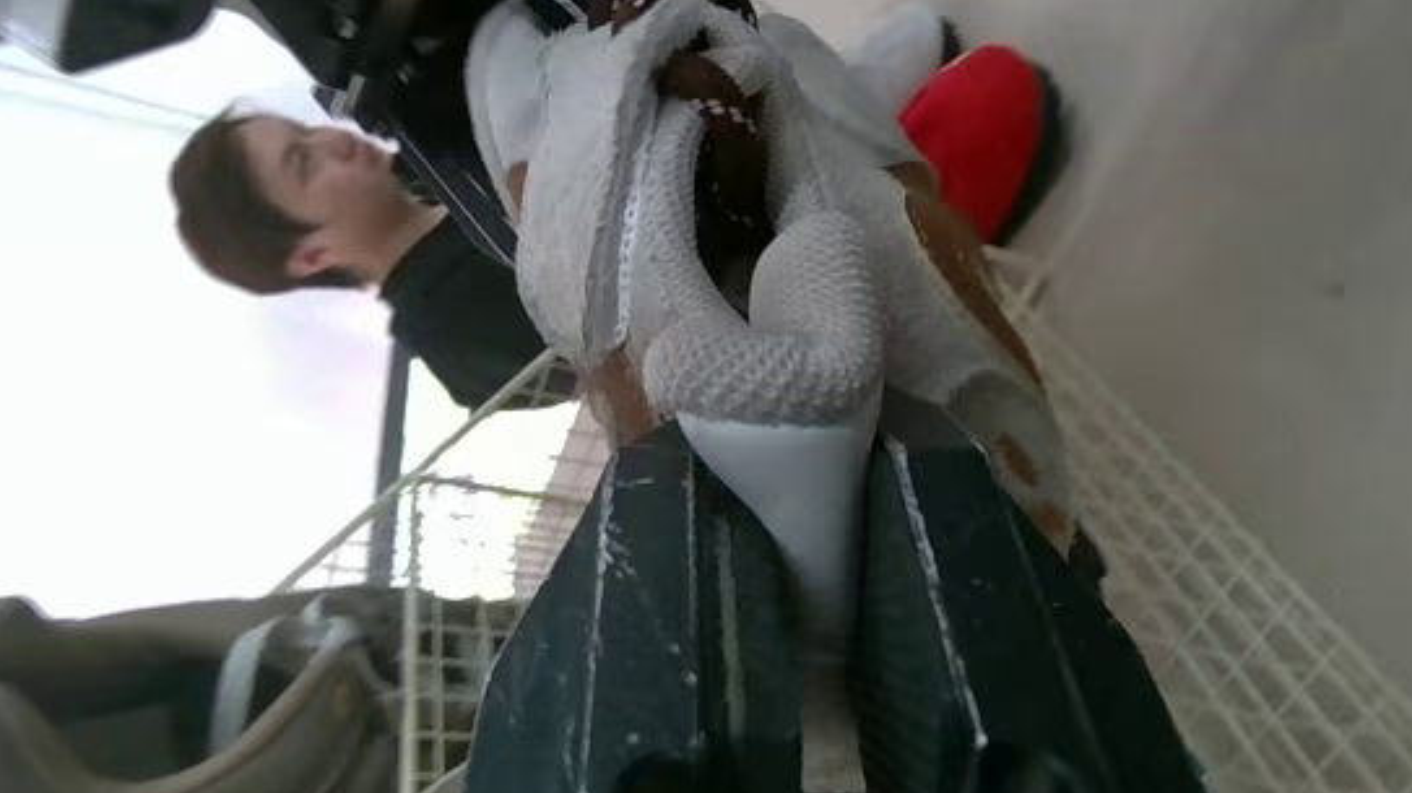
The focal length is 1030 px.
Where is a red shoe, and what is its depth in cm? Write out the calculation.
Position in the image: (981, 120)
Edges: (936, 76), (1048, 188)
Apparent span = √((1048 - 936)² + (188 - 76)²) = 158 px
True span ≈ 5.8 cm
Distance = focal length × true span / apparent span = 1030 × 5.8 / 158 = 37.8 cm
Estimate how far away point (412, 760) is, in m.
0.242
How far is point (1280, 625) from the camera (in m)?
0.244
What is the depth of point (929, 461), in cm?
7.4
